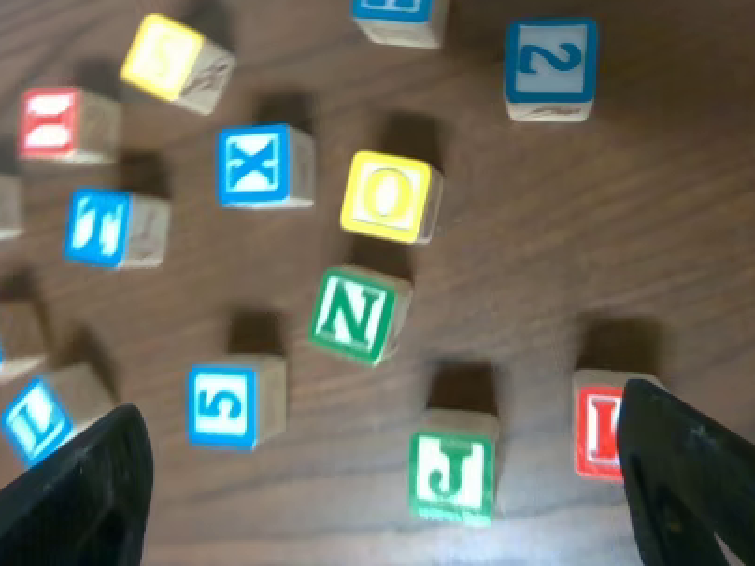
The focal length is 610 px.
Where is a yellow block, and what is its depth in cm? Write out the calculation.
Pixel: (167, 45)
Edge pixels: (146, 89), (177, 23)
Apparent size = √((177 − 146)² + (89 − 23)²) = 73 px
True size ≈ 3.1 cm
Distance = focal length × true size ÷ apparent size = 610 × 3.1 ÷ 73 = 25.9 cm
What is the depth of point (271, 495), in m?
0.264
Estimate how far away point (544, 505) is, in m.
0.234
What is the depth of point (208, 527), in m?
0.272
